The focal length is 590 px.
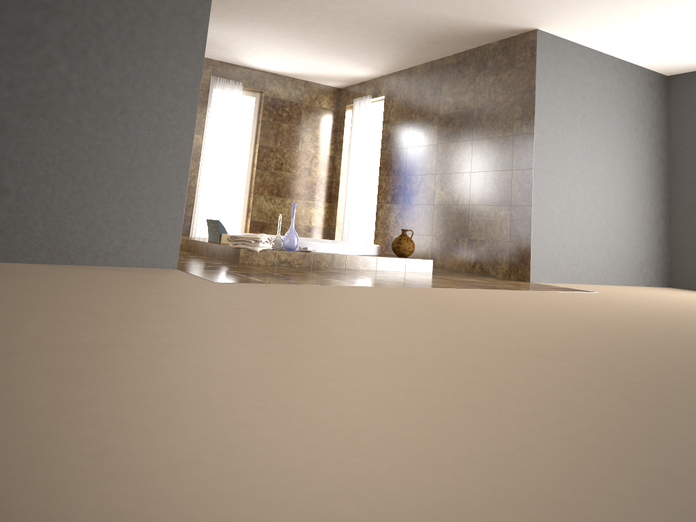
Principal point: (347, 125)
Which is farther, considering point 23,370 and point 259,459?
point 23,370

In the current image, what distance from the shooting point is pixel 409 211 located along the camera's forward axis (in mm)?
7220

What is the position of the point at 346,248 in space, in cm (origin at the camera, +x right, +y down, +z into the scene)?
(-2, 112, 536)

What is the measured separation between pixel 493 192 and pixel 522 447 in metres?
5.23

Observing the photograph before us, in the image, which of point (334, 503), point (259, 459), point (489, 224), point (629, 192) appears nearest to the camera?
point (334, 503)

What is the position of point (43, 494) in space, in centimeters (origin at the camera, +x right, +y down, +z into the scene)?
(-36, 44, 70)

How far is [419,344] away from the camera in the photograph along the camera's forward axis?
1.88 meters

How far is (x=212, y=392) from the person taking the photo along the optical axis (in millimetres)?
1174

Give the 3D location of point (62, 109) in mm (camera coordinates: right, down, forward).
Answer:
(-1723, -97, 3550)

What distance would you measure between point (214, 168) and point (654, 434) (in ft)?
23.6

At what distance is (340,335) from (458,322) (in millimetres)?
731

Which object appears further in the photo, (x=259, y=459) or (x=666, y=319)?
(x=666, y=319)

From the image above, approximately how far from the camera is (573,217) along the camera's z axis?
5.94 metres

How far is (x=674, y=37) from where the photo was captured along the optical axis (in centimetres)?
586

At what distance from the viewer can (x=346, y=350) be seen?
1.69m

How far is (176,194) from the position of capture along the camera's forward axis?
3.86 m

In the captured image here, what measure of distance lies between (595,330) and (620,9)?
12.0 ft

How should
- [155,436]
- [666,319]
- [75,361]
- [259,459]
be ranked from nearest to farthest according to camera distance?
[259,459] → [155,436] → [75,361] → [666,319]

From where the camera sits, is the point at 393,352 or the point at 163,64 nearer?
the point at 393,352

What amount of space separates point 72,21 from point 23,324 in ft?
7.97

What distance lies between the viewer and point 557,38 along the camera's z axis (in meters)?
6.10

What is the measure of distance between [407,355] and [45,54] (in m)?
2.92

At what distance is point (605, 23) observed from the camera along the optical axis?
18.6ft
